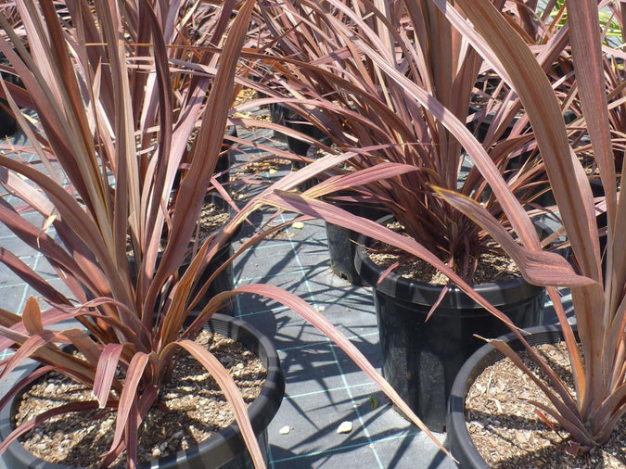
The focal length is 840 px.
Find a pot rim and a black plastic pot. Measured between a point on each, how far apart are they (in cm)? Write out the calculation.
Pot rim: at (431, 290), depth ≈ 127.5 cm
Black plastic pot: at (440, 335), depth ≈ 133.4 cm
Offset across the image ≈ 8.2 cm
Depth offset = 133.4 − 127.5 = 5.9 cm
Total distance = √(offset across the image² + depth offset²) = √(8.2² + 5.9²) = 10.1 cm
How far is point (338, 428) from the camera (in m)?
1.408
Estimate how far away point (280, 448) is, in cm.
137.7
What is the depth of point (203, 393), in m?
1.139
